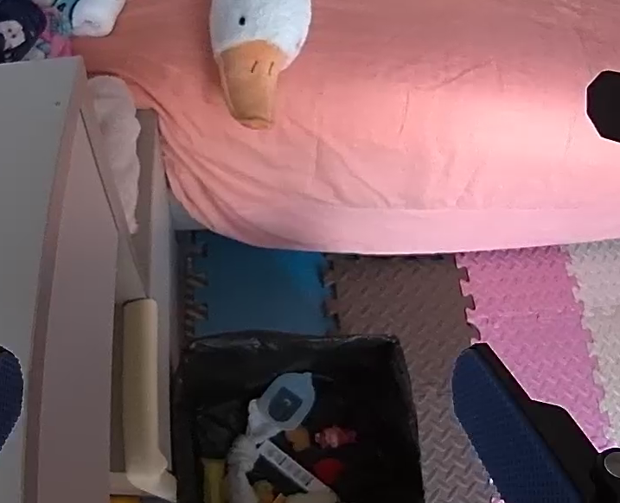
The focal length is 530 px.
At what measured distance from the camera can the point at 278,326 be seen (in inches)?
39.91

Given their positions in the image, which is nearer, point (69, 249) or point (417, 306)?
point (69, 249)

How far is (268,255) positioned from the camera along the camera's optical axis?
3.543ft

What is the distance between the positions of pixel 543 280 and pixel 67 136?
1.092 meters

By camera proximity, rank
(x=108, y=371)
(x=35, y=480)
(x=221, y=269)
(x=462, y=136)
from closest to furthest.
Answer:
(x=35, y=480), (x=108, y=371), (x=462, y=136), (x=221, y=269)

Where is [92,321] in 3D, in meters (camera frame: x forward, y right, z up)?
(0.314, -0.135, -0.046)

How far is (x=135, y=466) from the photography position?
0.465m

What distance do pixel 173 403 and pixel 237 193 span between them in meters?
0.337

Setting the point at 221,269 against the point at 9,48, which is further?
the point at 221,269

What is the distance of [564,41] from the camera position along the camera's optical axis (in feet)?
2.736

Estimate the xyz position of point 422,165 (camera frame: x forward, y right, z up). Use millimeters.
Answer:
(839, 182, 135)

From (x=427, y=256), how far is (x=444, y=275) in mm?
54

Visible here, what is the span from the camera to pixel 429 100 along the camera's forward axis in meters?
0.753

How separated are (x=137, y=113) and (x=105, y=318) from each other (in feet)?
1.319

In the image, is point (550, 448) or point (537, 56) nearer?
point (550, 448)

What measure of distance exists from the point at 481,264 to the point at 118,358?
0.834 metres

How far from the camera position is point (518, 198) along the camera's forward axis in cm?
94.3

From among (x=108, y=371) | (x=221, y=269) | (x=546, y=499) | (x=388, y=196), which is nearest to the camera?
(x=546, y=499)

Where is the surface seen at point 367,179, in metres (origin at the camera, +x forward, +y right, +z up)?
(0.846, 0.093, 0.114)

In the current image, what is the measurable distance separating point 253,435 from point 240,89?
1.838 ft

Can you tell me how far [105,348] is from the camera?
34.4 cm

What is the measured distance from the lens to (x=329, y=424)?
2.893ft

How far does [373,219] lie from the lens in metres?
0.948
